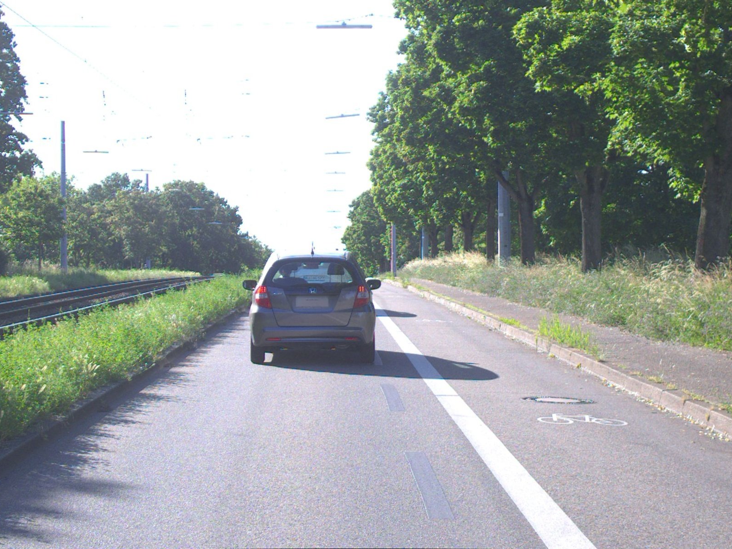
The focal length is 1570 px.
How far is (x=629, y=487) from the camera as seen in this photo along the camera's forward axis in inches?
401

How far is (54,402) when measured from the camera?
12463mm

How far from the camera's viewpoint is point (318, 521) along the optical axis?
871 centimetres

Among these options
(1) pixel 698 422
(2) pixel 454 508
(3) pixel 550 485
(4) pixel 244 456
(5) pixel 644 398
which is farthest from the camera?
(5) pixel 644 398

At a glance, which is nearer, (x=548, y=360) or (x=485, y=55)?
(x=548, y=360)

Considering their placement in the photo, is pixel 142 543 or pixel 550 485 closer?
pixel 142 543

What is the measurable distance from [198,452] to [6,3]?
65848mm

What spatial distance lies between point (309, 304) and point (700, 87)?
1053 cm

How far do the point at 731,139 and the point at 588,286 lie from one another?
784 centimetres

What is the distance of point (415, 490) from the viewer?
9.86m

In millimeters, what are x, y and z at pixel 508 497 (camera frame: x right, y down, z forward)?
(871, 1356, 9612)

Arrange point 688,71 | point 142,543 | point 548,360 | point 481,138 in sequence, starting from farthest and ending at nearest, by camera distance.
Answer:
point 481,138, point 688,71, point 548,360, point 142,543

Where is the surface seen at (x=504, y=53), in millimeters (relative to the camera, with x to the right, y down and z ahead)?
(3309, -5233, 37404)

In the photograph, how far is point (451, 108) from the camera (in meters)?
49.7

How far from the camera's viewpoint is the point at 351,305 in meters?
19.8

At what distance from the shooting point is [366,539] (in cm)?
817

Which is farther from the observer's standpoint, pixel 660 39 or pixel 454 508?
pixel 660 39

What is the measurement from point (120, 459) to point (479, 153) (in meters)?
50.4

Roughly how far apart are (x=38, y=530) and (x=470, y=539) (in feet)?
7.51

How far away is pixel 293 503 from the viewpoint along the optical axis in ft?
30.4

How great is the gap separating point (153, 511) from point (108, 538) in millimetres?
724

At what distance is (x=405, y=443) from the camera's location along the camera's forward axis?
12.3 m

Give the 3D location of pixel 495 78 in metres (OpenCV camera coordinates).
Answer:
(3.12, -4.70, 37.89)
